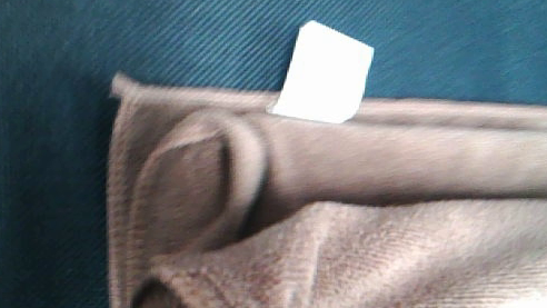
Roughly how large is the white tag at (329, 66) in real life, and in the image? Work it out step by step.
Physical size ≈ 3.2 cm
Endpoints: (309, 119), (342, 33)
Apparent size = sqrt((342 - 309)^2 + (119 - 33)^2) = 92 px
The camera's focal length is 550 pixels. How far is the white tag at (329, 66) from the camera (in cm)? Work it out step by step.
Depth = focal length * physical size / apparent size = 550 * 3.2 / 92 = 19.1 cm
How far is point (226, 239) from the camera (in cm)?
15.9
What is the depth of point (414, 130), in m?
0.194
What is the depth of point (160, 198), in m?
0.155
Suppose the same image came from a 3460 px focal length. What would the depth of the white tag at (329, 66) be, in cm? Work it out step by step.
Depth = focal length * physical size / apparent size = 3460 * 3.2 / 92 = 120.3 cm
